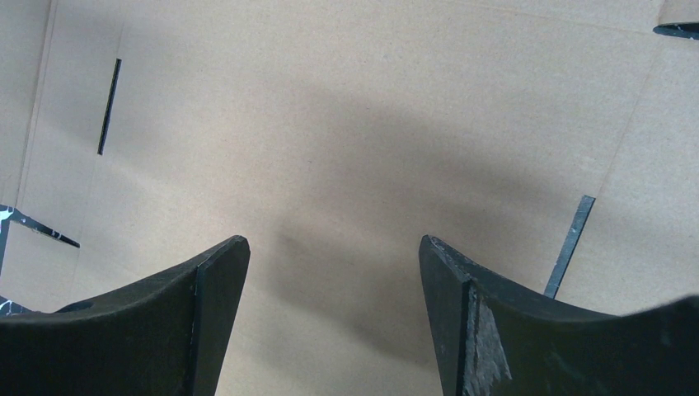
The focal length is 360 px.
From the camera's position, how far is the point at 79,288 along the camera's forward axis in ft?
0.761

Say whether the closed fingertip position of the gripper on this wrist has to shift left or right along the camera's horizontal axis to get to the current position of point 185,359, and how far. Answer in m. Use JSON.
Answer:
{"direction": "left", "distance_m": 0.035}

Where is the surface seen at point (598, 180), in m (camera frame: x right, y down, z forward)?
(0.092, -0.008, 0.131)

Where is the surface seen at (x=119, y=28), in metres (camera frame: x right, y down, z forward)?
(-0.138, -0.104, 0.211)

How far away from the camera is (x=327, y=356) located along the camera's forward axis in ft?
0.564

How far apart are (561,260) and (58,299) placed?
0.991 ft

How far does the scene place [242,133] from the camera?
18.4cm

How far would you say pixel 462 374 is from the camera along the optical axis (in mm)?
97

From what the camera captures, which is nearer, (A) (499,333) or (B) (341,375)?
(A) (499,333)

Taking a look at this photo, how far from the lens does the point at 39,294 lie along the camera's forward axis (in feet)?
0.811

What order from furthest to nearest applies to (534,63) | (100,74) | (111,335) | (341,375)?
1. (100,74)
2. (341,375)
3. (534,63)
4. (111,335)

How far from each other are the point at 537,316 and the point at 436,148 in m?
0.097

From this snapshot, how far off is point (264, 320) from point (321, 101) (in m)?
0.114

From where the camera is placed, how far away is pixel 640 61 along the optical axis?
0.126 meters

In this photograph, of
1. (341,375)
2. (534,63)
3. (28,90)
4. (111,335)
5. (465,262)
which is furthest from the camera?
(28,90)

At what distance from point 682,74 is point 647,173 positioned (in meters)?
0.035

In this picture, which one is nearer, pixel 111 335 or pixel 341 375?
pixel 111 335

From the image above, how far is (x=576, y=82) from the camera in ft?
0.435

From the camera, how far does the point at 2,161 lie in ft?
0.839

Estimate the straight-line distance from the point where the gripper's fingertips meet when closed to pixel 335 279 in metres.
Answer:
0.028

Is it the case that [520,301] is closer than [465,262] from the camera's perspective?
Yes

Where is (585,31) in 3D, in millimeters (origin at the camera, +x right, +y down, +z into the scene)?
(87, -63, 131)

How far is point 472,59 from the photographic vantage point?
0.145 metres

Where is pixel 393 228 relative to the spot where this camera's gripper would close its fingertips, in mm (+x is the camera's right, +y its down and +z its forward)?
(27, -6, 9)

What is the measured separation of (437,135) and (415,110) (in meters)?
0.015

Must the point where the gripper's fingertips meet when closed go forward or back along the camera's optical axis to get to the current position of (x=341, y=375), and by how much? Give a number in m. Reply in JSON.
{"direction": "forward", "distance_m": 0.021}

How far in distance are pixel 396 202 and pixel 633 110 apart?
93 millimetres
